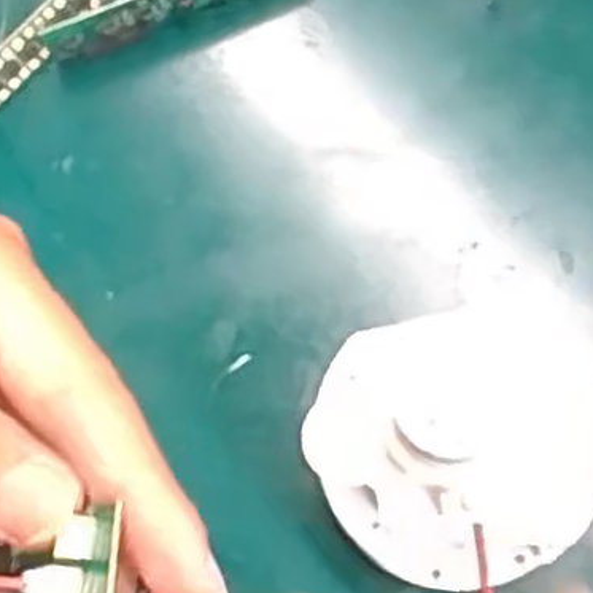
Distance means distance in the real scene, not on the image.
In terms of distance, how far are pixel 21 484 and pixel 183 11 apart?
0.20 metres

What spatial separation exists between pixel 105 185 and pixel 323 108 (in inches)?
2.82

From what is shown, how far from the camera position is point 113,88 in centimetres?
35.2

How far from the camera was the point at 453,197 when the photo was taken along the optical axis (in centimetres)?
32.4

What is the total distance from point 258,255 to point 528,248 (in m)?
0.08

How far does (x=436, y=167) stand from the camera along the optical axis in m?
0.33

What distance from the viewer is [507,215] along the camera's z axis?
32.2 centimetres

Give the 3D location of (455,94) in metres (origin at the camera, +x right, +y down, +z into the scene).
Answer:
(0.048, -0.062, 0.329)

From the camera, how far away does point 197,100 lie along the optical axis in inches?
13.79

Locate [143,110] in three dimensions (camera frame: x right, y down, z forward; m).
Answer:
(-0.048, -0.059, 0.350)

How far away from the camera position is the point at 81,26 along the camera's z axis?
33.7 centimetres

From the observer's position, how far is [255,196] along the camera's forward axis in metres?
0.34

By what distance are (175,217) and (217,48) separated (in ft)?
0.19

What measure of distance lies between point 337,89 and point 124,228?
79mm

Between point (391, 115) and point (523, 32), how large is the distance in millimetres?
49

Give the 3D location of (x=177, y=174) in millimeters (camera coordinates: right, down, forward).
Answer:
(-37, -39, 346)

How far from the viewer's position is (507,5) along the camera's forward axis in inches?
13.21

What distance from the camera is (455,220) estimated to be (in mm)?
323
